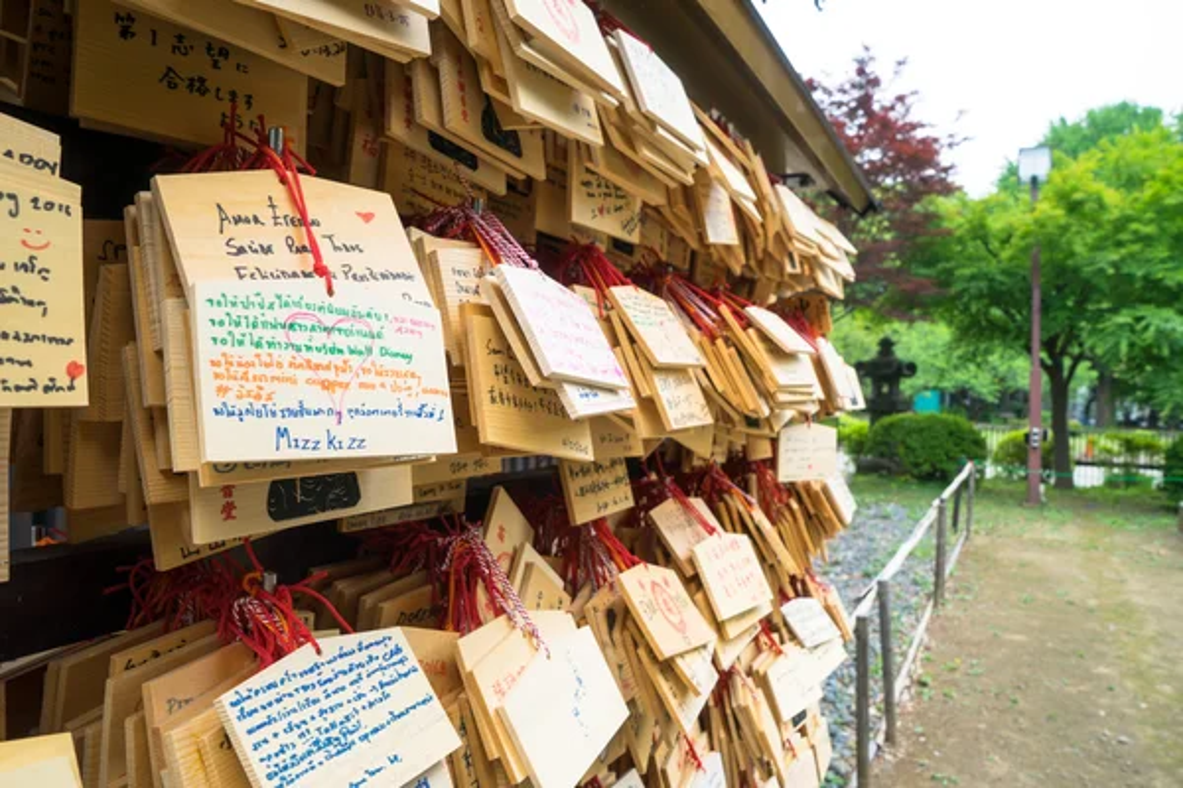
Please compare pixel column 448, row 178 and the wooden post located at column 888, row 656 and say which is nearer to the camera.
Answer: Pixel column 448, row 178
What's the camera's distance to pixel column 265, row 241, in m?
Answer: 2.339 meters
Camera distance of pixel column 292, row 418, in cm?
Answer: 228.6 centimeters
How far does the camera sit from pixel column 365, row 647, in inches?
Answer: 96.0 inches
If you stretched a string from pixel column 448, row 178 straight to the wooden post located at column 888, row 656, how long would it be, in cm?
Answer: 346.8 centimeters
